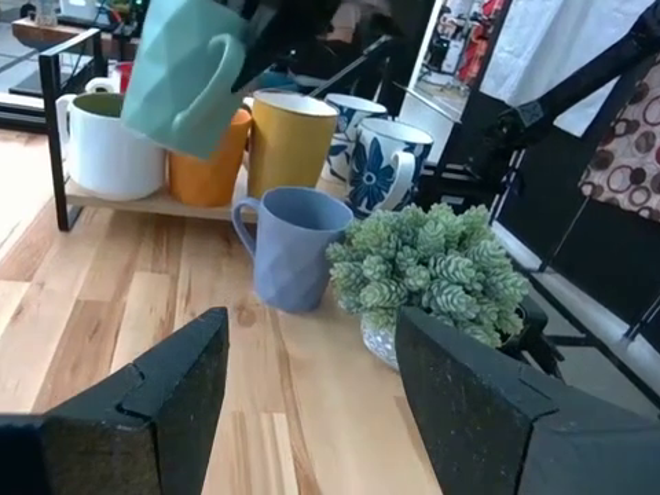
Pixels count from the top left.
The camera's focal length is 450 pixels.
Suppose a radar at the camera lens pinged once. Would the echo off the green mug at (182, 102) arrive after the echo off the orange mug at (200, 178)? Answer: no
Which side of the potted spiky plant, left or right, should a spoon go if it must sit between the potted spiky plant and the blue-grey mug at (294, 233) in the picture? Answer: left
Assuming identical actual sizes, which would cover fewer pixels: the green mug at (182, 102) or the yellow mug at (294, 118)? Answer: the yellow mug
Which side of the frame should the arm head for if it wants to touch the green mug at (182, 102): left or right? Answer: left
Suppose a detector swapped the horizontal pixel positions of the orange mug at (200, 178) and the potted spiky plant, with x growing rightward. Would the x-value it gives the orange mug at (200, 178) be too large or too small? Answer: too large
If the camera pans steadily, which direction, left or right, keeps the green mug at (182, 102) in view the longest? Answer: left
